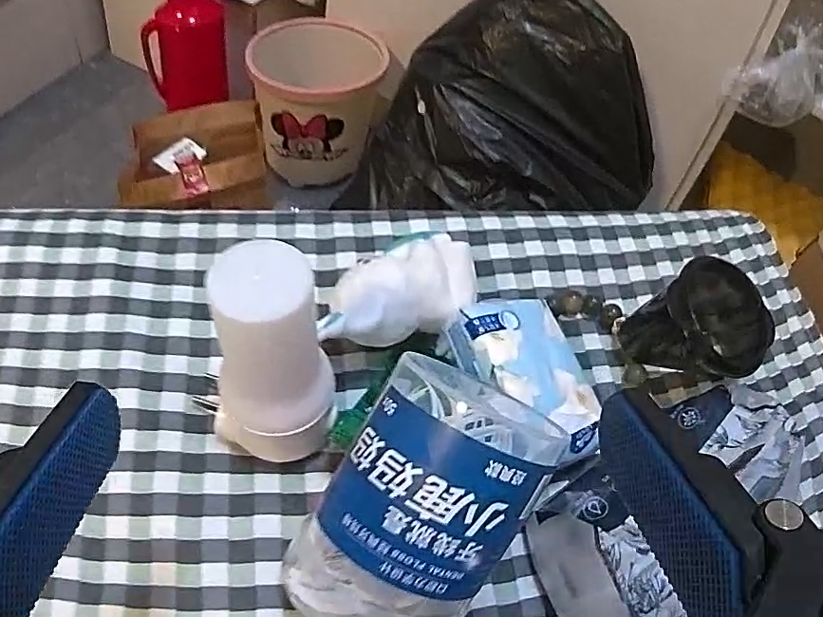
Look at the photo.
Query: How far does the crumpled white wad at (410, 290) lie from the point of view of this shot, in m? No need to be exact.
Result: 0.24 m.
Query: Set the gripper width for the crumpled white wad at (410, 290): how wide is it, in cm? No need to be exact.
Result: 4 cm.
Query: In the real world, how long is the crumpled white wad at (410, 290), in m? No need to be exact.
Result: 0.06 m.
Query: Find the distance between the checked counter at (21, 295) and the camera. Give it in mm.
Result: 252 mm.
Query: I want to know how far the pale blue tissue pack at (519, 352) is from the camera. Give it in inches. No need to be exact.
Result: 9 in.
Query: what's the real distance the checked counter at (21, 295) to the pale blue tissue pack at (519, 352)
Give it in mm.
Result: 231 mm.
